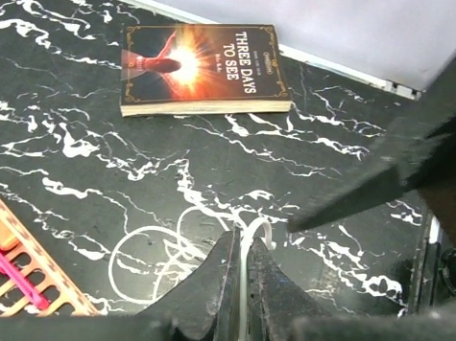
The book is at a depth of 535 mm.
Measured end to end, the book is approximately 202 mm.
